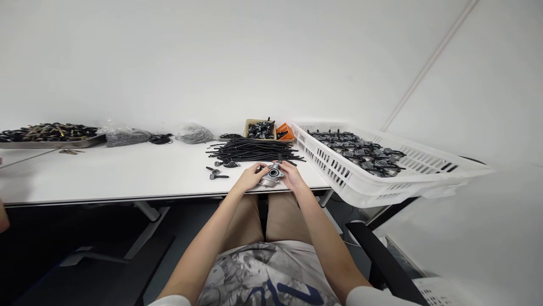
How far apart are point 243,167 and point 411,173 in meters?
0.68

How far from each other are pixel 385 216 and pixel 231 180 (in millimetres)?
880

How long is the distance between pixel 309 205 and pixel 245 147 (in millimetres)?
368

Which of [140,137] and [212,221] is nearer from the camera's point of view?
[212,221]

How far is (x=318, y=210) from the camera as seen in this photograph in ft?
1.11

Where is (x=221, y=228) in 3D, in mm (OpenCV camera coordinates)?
(-116, 220, 295)

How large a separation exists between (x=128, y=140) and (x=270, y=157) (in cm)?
64.7

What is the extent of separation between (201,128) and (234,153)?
0.29 m

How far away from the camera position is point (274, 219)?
21.57 inches

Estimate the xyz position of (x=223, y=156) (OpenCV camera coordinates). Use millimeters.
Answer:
(-203, 21, 535)

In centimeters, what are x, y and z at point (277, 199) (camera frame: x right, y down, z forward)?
(1.5, 29.0, 61.8)

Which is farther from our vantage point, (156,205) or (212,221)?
(156,205)

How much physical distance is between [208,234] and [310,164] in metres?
0.42

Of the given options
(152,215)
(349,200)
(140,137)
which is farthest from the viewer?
(152,215)

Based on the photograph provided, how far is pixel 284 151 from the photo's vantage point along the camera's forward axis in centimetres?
58.2

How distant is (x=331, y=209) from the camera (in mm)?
1143

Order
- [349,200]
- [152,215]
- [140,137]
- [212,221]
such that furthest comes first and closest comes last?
[152,215]
[140,137]
[349,200]
[212,221]

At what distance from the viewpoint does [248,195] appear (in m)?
0.60

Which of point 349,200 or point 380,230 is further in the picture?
point 380,230

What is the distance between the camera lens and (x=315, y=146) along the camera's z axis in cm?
50.3

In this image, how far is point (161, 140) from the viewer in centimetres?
64.2

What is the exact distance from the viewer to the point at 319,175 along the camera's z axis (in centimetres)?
48.0

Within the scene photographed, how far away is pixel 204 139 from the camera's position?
2.184 ft
